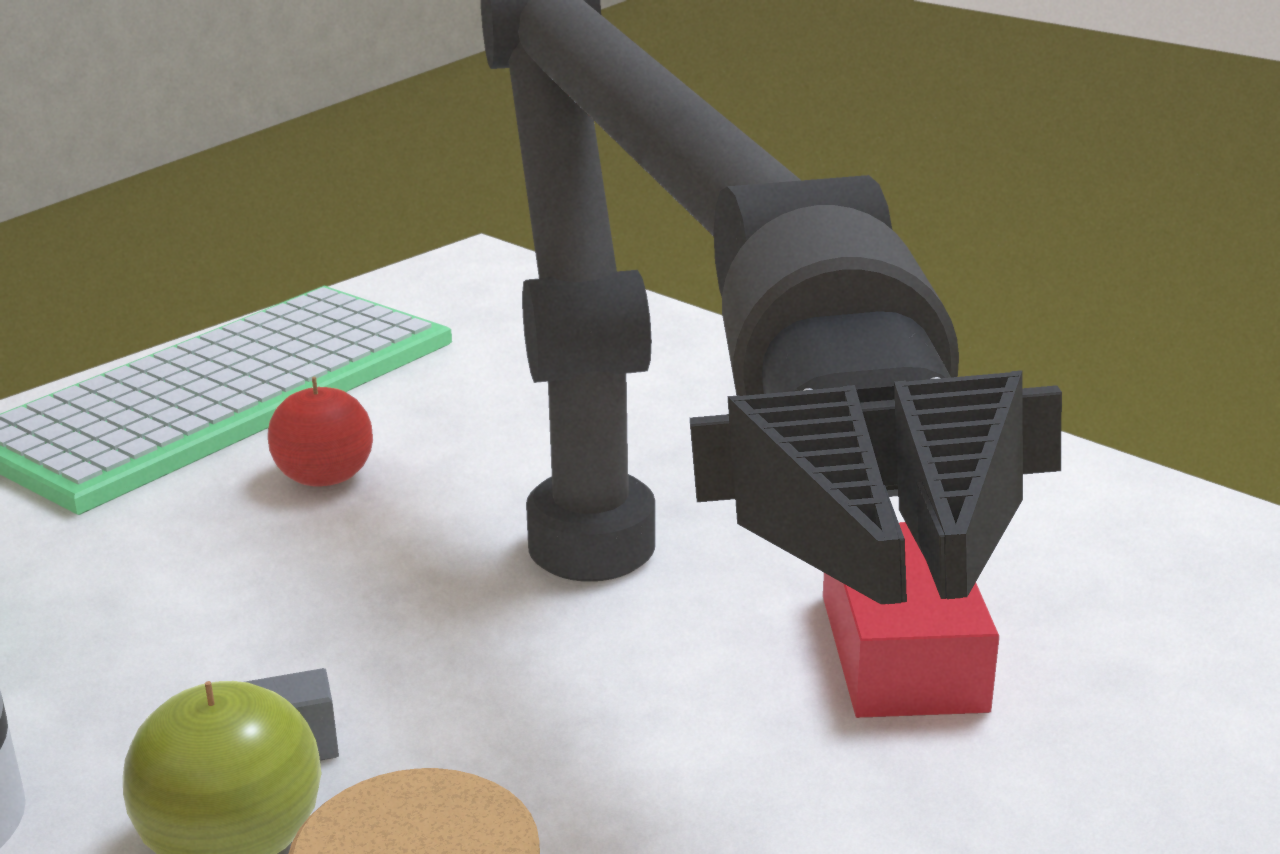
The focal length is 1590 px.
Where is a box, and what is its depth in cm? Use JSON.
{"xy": [914, 646], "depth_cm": 71.3}
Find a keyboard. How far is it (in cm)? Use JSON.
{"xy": [201, 395], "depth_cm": 100.8}
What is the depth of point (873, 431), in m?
0.425
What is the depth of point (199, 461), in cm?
96.0
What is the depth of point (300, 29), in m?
4.310
